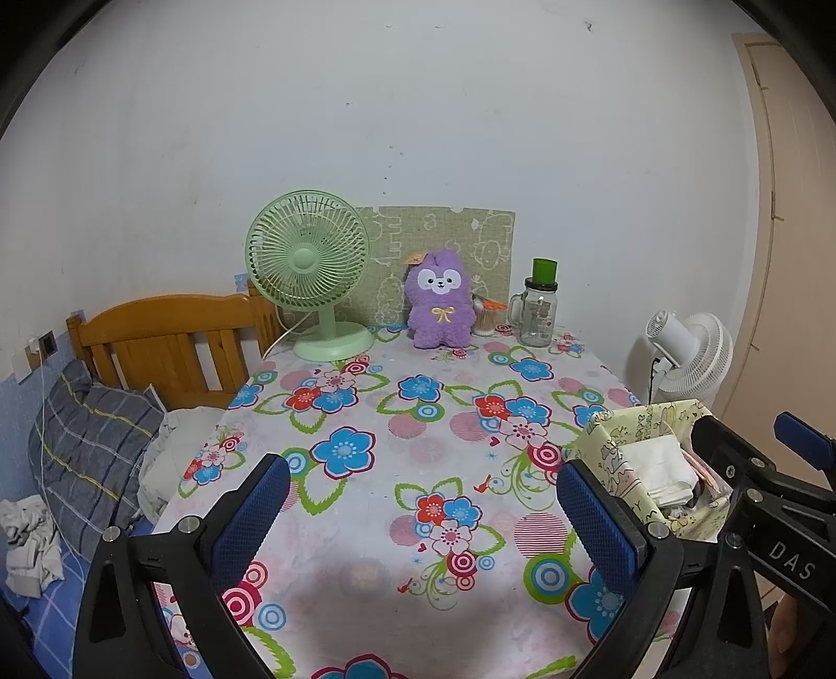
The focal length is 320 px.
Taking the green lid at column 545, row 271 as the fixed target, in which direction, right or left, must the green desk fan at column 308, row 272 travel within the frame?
Right.

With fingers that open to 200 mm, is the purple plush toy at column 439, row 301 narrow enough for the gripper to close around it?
Yes.

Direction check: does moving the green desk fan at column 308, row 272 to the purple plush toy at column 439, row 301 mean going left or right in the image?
Right.

